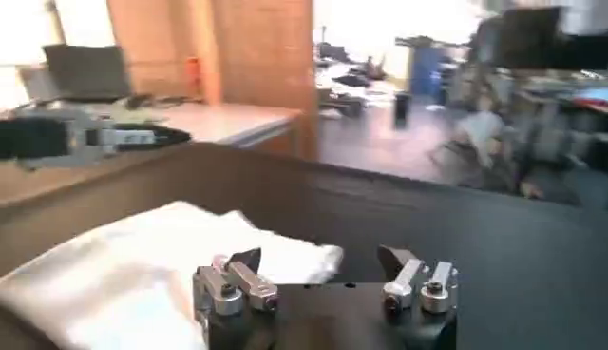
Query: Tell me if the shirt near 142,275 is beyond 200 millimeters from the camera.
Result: Yes
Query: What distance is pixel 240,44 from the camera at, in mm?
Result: Looks like 1558 millimeters.
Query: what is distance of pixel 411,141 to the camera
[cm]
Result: The camera is 400.8 centimeters from pixel 411,141.
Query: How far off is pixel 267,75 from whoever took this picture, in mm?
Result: Depth: 1556 millimeters.
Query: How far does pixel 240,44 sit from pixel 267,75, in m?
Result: Close to 0.210 meters.
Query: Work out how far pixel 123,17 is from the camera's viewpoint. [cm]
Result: The depth is 182.1 centimeters.
